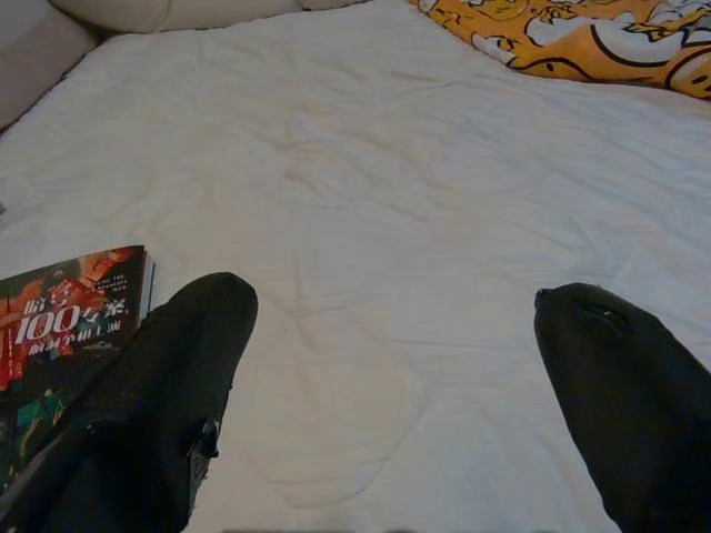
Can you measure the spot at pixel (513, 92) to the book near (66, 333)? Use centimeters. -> 59.2 centimeters
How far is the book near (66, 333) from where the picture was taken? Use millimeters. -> 332 millimeters
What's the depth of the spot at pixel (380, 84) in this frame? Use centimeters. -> 69.2 centimeters
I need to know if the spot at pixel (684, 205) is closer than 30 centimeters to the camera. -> no
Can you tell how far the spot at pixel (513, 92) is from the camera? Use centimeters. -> 62.6 centimeters
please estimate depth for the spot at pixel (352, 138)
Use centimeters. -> 56.9 centimeters
